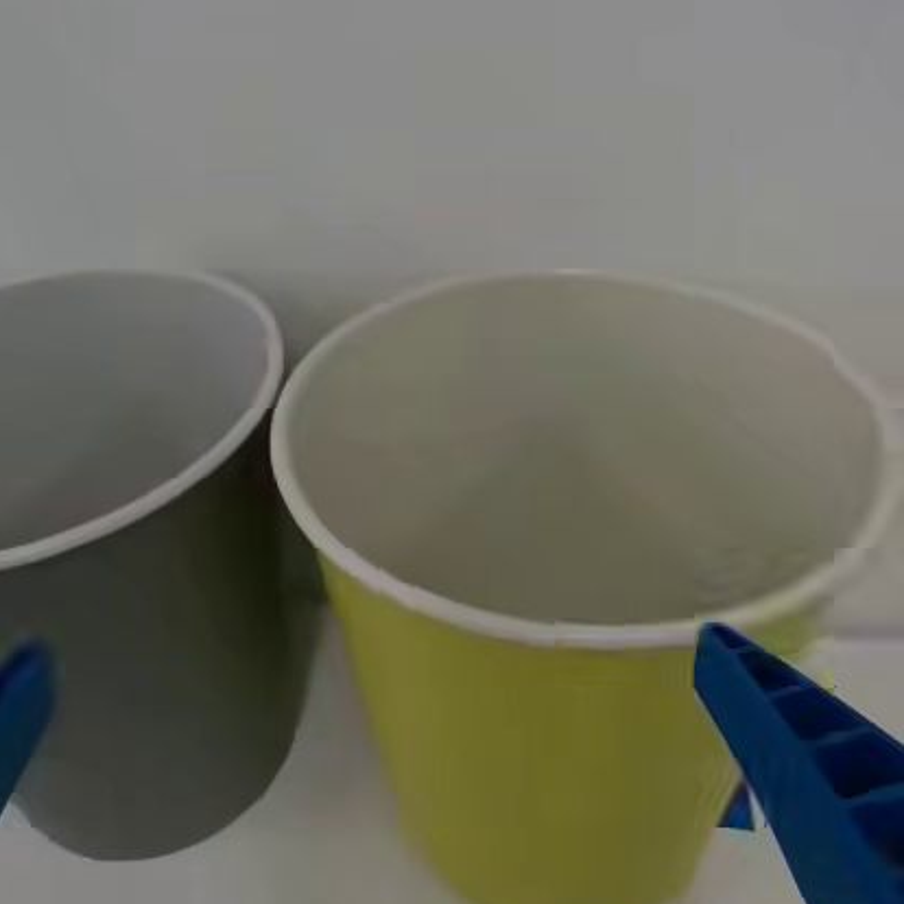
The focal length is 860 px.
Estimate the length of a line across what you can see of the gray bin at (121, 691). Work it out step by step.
Physical size: about 27.9 cm
Edges: (52, 277), (101, 858)
Size in the image = sqrt((101 - 52)^2 + (858 - 277)^2) = 583 px
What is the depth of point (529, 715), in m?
0.25
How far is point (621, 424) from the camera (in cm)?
39.5
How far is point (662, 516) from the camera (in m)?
0.41
